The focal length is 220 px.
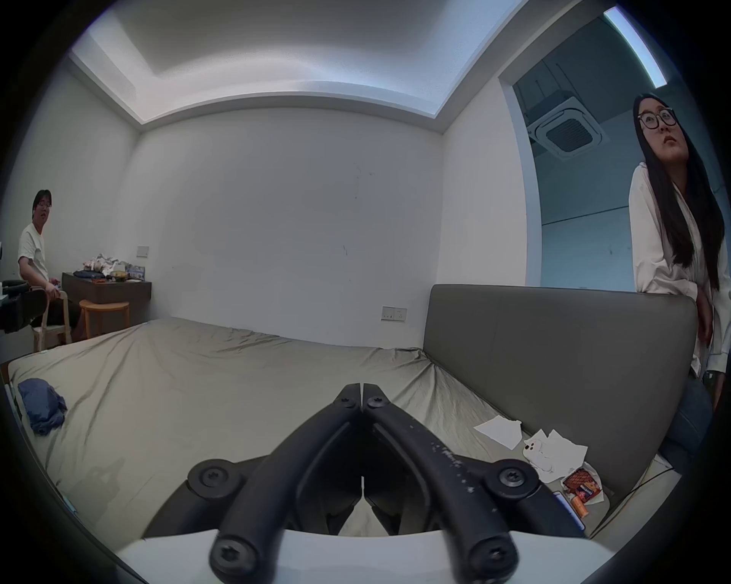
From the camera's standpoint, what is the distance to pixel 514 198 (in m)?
0.79

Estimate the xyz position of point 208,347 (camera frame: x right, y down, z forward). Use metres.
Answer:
(-0.833, 0.291, 0.922)

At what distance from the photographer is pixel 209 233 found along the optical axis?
4.200 ft

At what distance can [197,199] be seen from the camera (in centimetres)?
124.1

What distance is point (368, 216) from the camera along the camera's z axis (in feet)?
4.77

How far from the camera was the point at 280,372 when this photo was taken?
0.87 m

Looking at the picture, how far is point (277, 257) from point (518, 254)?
139.5cm

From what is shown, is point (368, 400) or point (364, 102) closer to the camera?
point (368, 400)

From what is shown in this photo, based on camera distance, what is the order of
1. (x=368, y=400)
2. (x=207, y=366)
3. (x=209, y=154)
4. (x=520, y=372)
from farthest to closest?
(x=209, y=154)
(x=207, y=366)
(x=520, y=372)
(x=368, y=400)

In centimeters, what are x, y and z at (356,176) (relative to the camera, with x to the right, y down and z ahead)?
(-6.4, -84.2, 142.9)

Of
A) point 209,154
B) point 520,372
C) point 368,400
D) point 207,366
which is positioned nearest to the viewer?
point 368,400

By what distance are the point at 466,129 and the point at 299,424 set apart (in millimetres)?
1904

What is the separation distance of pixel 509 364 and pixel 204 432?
3.307ft

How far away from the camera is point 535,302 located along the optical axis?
1.937 ft

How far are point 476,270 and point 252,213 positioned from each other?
4.902 ft

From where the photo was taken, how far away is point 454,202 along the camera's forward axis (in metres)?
1.36

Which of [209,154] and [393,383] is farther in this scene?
[209,154]

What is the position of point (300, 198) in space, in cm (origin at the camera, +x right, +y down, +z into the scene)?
(-45.6, -66.0, 137.7)

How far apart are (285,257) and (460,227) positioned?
3.839ft

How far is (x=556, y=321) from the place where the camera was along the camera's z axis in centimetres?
49.1

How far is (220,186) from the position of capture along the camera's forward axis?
4.167ft

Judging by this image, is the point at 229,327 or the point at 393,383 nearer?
the point at 393,383

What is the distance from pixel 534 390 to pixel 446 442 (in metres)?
0.34
